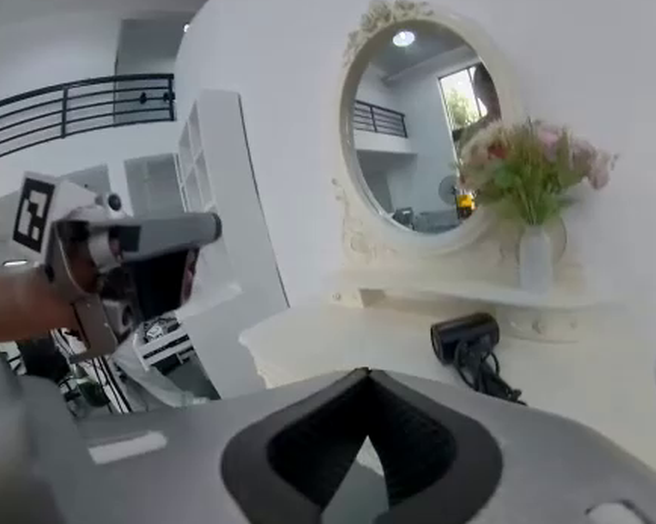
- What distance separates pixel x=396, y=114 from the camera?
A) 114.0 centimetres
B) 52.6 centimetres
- B
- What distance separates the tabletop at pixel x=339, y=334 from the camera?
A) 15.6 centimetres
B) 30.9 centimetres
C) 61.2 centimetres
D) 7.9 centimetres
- C
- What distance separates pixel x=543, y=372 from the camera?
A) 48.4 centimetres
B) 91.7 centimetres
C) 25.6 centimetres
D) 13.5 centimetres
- C
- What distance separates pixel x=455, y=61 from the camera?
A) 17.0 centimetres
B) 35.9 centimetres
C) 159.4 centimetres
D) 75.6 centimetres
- B
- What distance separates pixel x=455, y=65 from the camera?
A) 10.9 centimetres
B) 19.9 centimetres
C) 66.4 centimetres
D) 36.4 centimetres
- D
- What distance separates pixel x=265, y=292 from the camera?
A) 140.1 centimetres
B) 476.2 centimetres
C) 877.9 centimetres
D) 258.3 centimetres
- A
